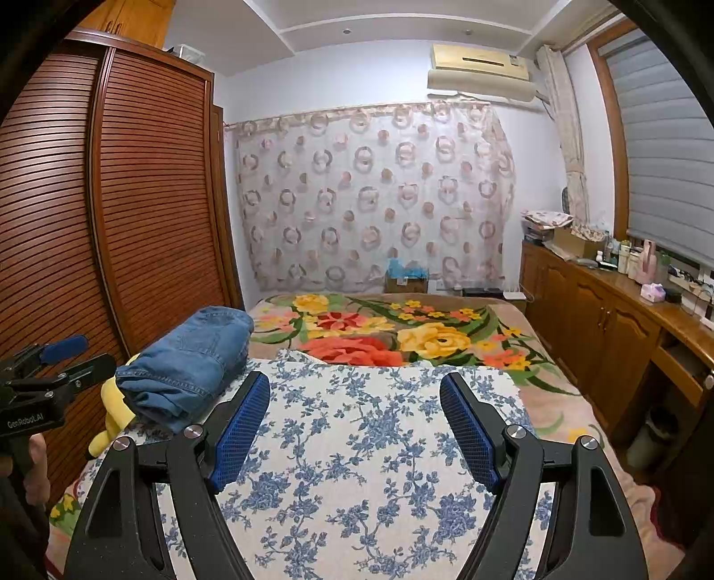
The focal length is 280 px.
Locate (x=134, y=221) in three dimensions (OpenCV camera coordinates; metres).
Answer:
(-0.766, -0.290, 0.713)

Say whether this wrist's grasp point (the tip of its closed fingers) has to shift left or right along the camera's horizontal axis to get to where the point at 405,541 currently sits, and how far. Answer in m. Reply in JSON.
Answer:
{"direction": "right", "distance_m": 0.044}

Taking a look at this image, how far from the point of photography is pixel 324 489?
254mm

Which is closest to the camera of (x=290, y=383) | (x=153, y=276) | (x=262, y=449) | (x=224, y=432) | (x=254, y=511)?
(x=224, y=432)

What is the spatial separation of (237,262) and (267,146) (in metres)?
1.00

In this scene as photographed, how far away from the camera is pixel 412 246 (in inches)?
81.22

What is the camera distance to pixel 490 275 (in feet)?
6.58

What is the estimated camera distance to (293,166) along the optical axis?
1933 mm

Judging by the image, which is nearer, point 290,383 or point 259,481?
point 259,481

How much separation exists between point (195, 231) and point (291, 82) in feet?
5.28

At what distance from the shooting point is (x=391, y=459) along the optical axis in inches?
11.47

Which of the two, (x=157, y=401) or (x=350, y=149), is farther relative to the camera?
(x=350, y=149)

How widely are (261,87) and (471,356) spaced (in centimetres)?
246.9

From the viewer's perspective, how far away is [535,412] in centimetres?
58.5

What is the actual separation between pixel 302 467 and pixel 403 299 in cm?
126.9

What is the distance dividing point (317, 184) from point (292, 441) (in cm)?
198.9

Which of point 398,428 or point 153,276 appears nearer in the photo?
point 398,428

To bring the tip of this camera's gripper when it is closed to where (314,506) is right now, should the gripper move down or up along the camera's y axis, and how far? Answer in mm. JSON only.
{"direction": "down", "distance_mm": 169}

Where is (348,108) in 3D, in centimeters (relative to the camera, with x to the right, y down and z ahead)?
(-5.4, -148.1, 172.9)

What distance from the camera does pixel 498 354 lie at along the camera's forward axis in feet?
2.99

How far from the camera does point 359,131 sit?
179.6 cm

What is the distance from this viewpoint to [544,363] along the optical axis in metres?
0.80

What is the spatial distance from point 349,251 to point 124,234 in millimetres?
1632

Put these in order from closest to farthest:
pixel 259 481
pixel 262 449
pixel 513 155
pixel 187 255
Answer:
pixel 259 481 < pixel 262 449 < pixel 187 255 < pixel 513 155

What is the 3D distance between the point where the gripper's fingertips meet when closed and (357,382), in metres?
0.32

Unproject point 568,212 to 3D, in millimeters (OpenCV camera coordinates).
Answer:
(1627, -714, 1600)

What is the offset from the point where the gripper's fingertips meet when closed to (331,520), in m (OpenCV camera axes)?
(-0.025, 0.173, 0.085)
